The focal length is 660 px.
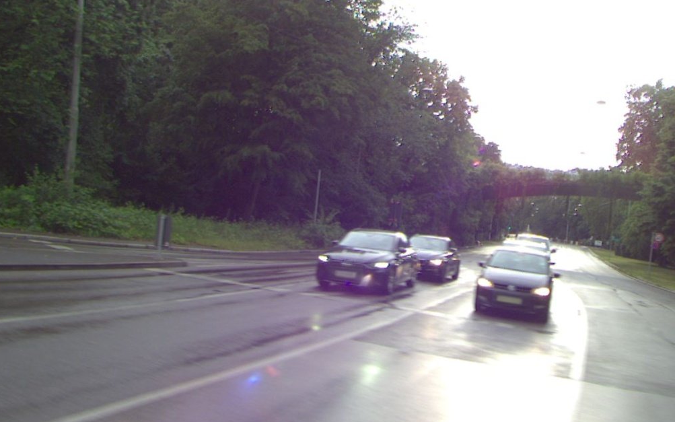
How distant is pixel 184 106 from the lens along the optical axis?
36.6 m

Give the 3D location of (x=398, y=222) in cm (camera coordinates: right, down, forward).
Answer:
(472, 84, 5028)

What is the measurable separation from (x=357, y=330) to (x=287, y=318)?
3.84ft

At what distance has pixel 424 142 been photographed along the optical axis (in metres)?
48.8

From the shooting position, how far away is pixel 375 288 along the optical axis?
14.9 metres

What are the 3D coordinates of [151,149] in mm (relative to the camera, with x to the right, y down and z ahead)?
(-11611, -3719, 43698)

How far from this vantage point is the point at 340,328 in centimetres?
1015

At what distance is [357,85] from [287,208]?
10522 millimetres

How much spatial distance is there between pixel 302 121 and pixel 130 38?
9.37 m

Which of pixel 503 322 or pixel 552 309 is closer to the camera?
pixel 503 322

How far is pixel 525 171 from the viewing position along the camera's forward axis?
6676cm

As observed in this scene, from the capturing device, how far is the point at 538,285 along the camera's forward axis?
1343 centimetres

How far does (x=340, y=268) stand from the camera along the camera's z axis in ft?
49.2

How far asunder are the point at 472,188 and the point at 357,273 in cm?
5425

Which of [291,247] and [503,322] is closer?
[503,322]

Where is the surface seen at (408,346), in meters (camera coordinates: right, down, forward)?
(1.00, 1.82, 9.18)

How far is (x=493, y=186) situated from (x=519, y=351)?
5886 centimetres

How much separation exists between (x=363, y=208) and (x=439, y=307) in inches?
1380

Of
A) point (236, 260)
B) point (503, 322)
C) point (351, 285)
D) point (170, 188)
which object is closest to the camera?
point (503, 322)

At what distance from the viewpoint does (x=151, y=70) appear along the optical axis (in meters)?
40.2

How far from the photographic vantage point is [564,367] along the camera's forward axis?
28.6 ft

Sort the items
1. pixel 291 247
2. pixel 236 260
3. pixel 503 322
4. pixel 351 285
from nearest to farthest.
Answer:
1. pixel 503 322
2. pixel 351 285
3. pixel 236 260
4. pixel 291 247
